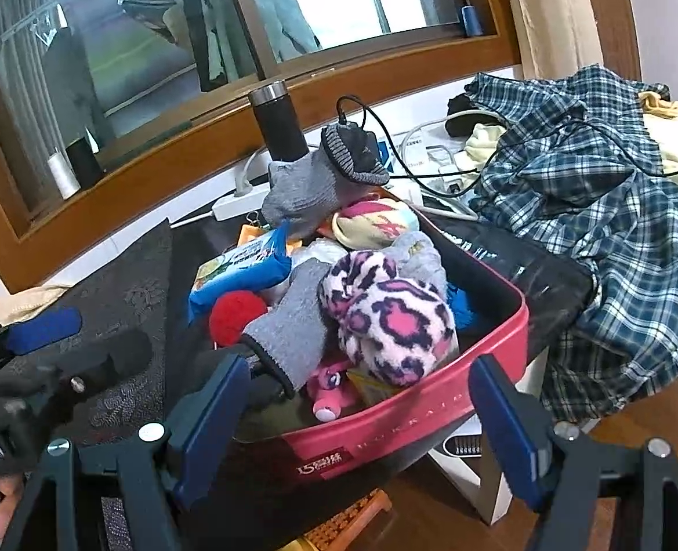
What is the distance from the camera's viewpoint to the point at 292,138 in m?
0.57

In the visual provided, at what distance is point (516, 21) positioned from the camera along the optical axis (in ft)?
2.71

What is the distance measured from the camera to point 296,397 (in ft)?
0.66

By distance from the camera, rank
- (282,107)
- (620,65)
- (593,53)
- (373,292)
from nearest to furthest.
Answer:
(373,292) → (282,107) → (593,53) → (620,65)

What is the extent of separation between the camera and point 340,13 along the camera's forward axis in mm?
806

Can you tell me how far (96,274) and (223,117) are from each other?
42.7cm

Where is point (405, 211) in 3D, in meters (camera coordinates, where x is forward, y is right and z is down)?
(0.257, 0.049, -0.047)

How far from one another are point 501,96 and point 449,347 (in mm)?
634

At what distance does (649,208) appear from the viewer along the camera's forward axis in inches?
10.29

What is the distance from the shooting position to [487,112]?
57.0cm

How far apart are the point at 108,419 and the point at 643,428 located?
113.5 centimetres

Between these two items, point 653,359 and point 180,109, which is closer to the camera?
point 653,359

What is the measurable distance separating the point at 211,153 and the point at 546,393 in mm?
740

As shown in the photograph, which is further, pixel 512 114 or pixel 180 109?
pixel 180 109

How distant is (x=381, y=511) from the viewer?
75.2 cm

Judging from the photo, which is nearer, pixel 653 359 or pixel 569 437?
pixel 569 437

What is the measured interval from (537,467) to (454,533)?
840mm

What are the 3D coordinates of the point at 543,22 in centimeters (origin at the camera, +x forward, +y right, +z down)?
(77.0, 63.4, -79.5)

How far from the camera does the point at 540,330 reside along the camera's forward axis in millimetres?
217

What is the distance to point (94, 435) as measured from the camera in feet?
0.85

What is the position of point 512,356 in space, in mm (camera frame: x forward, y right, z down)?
(171, 92, 44)

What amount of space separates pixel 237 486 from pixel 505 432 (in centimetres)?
18.6

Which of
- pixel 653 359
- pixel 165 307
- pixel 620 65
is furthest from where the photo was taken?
pixel 620 65
